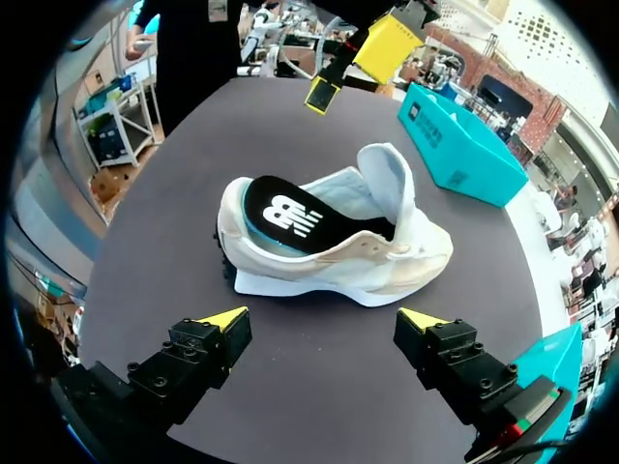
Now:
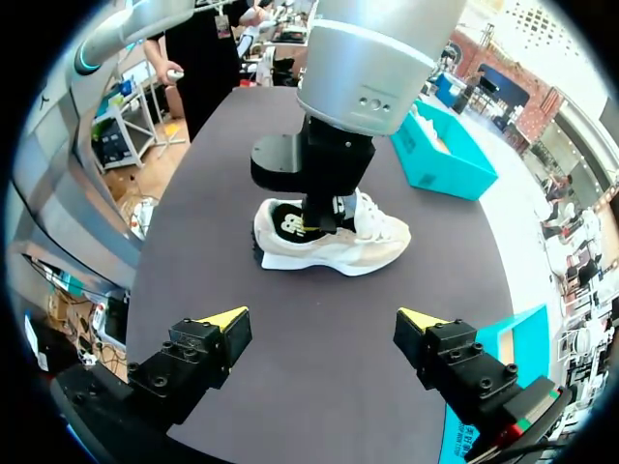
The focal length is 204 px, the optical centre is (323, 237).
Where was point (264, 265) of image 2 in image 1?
[238, 288]
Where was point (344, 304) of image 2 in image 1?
[359, 348]
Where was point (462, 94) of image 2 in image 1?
[467, 104]
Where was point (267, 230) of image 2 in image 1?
[234, 233]
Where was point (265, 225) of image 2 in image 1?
[231, 224]
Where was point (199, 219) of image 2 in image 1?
[162, 217]
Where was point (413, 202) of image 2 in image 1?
[442, 206]
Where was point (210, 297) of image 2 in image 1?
[164, 326]
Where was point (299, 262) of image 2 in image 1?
[292, 286]
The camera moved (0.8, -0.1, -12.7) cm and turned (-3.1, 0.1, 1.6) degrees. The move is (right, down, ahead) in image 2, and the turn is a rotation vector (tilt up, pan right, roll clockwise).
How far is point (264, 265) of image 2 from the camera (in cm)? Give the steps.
Same point in image 1: (238, 288)
Lens distortion: too large to triangulate
Estimated depth ≈ 33.9 cm
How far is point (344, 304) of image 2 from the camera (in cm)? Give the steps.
Same point in image 1: (359, 348)
Lens distortion: too large to triangulate
Estimated depth ≈ 34.2 cm
